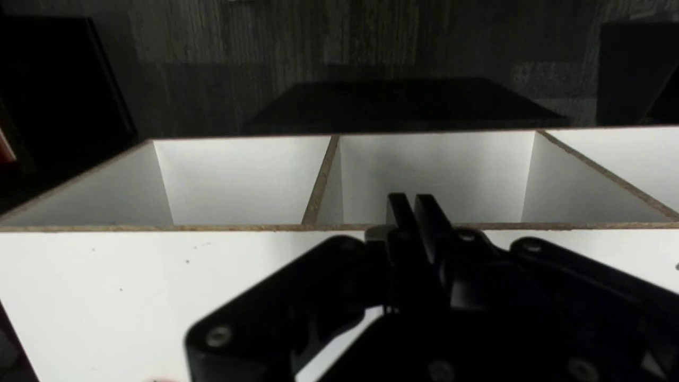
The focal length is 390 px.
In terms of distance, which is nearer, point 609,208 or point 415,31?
point 609,208

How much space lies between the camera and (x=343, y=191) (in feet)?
2.004

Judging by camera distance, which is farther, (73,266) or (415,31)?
(415,31)

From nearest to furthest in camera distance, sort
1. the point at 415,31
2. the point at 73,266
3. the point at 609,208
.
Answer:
the point at 73,266
the point at 609,208
the point at 415,31

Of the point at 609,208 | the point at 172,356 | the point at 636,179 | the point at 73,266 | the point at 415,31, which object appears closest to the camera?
the point at 172,356

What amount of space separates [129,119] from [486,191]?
3.294 feet

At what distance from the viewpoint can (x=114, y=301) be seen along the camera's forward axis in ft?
1.194

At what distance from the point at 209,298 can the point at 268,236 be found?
3.56 inches

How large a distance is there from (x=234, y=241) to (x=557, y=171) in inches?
15.67

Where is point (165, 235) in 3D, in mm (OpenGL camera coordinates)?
(-148, -36, -329)

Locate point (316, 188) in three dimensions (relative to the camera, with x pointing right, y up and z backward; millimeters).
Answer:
(-25, 5, -400)

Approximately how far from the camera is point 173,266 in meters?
0.342

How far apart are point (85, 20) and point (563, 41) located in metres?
1.203

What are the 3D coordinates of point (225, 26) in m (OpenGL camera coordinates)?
(-0.297, 0.430, -1.003)

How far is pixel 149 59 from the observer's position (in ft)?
3.454

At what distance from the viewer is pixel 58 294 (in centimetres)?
36.6

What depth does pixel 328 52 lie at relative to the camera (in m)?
1.010

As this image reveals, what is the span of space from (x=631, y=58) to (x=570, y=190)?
61.2cm

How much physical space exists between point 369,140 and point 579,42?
0.727 metres

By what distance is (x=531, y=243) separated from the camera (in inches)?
4.76

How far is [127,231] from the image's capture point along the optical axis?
1.089ft

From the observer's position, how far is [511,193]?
1.941ft
